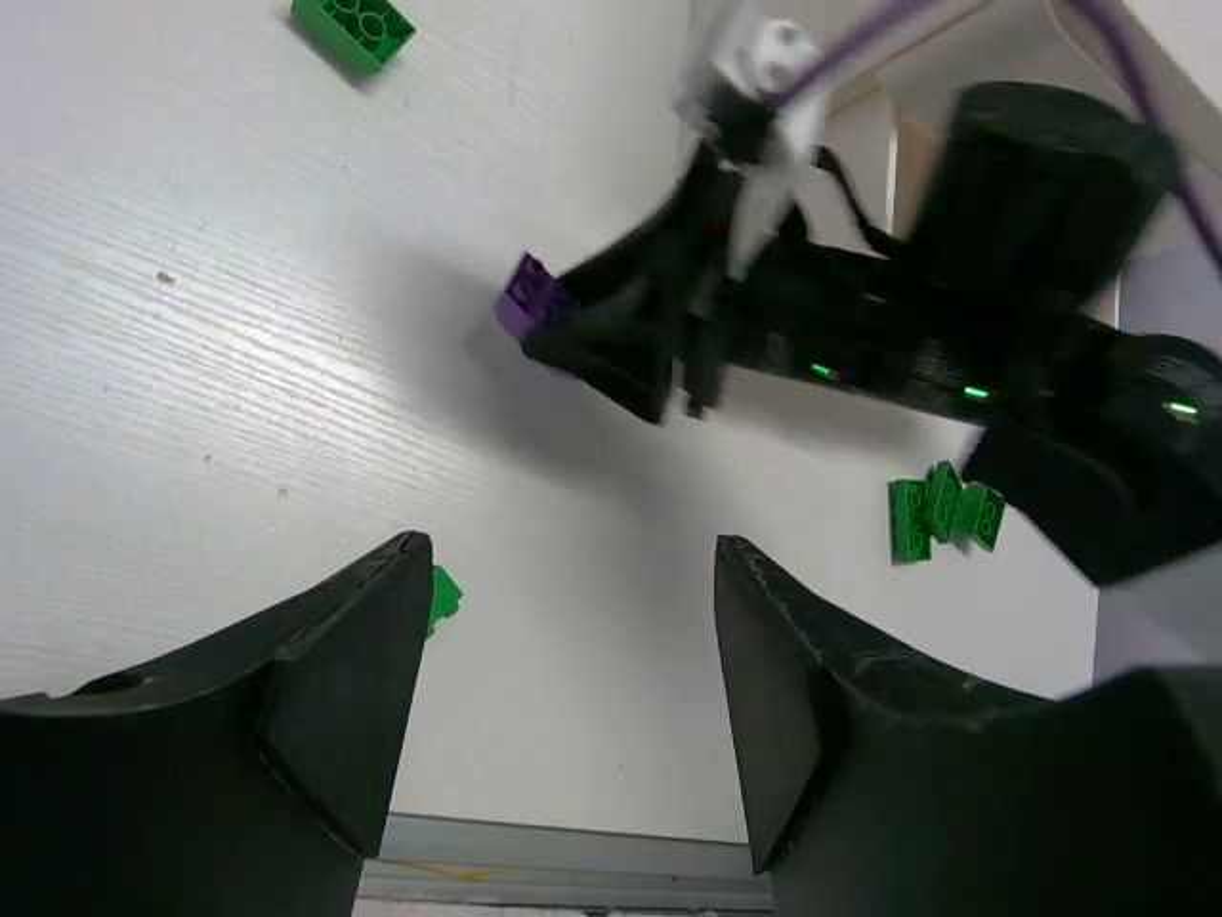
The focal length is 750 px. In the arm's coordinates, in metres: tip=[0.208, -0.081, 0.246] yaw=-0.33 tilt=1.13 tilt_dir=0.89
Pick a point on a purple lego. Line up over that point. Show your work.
Purple lego: pixel (531, 297)
Spot straight below the gripper: (287, 555)
Gap right in the picture ≈ 0.091 m
Gap up in the picture ≈ 0.123 m
Picture right, in the arm's axes = (cos(yaw), sin(yaw)) = (cos(-0.33), sin(-0.33)) = (0.946, -0.324)
Picture up, in the arm's axes = (-sin(yaw), cos(yaw)) = (0.324, 0.946)
Move = gap right × picture right + gap up × picture up = 0.091 × (0.946, -0.324) + 0.123 × (0.324, 0.946) = (0.126, 0.087) m
Target = tip + move = (0.208, -0.081) + (0.126, 0.087) = (0.334, 0.006) m
Distance to move = √(0.126² + 0.087²) = 0.153 m
Lined up already (within 0.02 m)? 0.153 ≥ 0.02, so no
